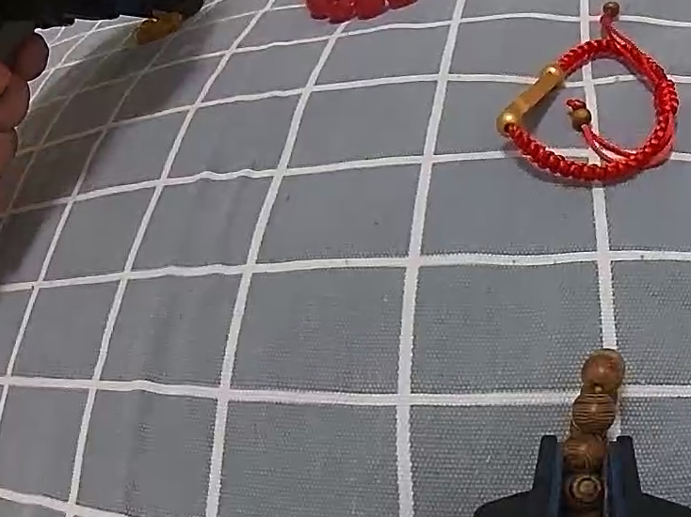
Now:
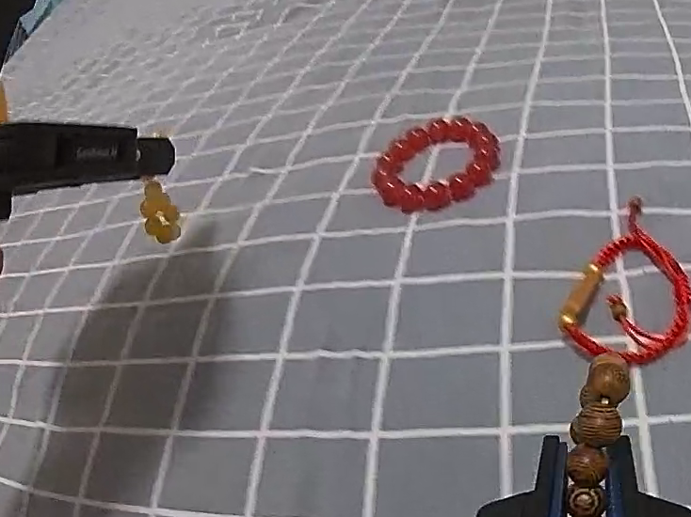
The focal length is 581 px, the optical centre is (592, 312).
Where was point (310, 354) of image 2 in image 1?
[192, 178]
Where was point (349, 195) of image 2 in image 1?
[275, 10]
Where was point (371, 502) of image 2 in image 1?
[232, 353]
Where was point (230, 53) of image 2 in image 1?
out of view
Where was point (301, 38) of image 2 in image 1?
out of view
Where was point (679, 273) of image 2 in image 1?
[663, 80]
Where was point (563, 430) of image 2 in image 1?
[492, 262]
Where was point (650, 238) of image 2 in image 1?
[627, 42]
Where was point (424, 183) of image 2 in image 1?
out of view
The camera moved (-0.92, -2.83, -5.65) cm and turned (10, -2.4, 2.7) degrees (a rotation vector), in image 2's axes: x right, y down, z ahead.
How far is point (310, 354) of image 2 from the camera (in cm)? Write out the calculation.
In image 1: (192, 178)
Lens distortion: too large to triangulate
Depth ≈ 22.4 cm
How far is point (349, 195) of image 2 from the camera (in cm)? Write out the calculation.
In image 1: (275, 10)
Lens distortion: too large to triangulate
Depth ≈ 29.3 cm
